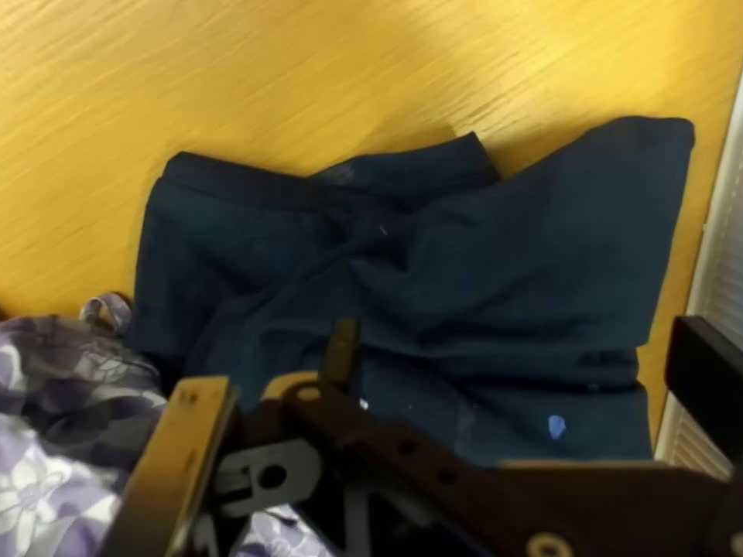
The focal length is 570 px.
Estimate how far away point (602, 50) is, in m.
0.230
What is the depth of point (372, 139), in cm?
22.9
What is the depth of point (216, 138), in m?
0.221
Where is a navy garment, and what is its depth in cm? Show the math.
Pixel: (418, 271)
Endpoints: (134, 303), (661, 287)
Size in the image = sqrt((661 - 134)^2 + (303 - 287)^2) = 527 px
True size ≈ 20.8 cm
Depth = focal length * true size / size in the image = 570 * 20.8 / 527 = 22.5 cm
